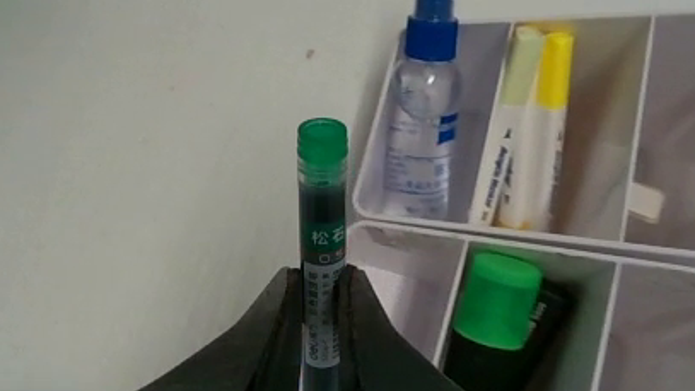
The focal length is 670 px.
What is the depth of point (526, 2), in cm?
38.7
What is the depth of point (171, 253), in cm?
34.9
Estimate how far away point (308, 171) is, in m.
0.125
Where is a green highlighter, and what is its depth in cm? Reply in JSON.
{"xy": [490, 330], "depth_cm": 25.2}
